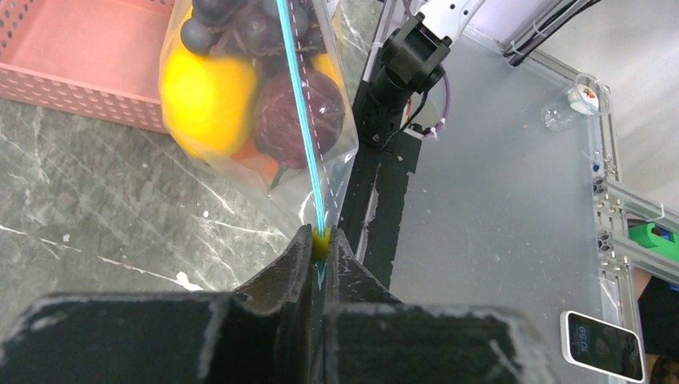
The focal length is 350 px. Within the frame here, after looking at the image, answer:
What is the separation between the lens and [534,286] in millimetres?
541

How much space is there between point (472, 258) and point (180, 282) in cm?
40.4

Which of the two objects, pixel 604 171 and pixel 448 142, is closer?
pixel 448 142

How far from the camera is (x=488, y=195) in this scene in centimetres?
57.6

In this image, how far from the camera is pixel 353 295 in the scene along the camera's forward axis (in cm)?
7.9

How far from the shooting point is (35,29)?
43.1cm

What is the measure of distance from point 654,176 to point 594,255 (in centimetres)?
85.4

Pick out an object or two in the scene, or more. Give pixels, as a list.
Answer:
- reddish-purple fruit [280, 112]

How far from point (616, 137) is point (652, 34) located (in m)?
0.263

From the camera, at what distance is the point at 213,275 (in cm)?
39.9

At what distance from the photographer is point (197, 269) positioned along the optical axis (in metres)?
0.396

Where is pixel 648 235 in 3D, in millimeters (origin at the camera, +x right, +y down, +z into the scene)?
(591, 79, 650)

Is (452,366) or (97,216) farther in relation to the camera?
(97,216)

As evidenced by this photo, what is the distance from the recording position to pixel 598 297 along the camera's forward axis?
1.900ft

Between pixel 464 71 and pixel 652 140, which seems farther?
pixel 652 140

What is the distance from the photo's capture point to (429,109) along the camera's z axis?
1.971 ft

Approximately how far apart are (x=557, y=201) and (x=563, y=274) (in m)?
0.138

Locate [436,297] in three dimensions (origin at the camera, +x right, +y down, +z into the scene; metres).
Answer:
(0.136, 0.143, 0.478)
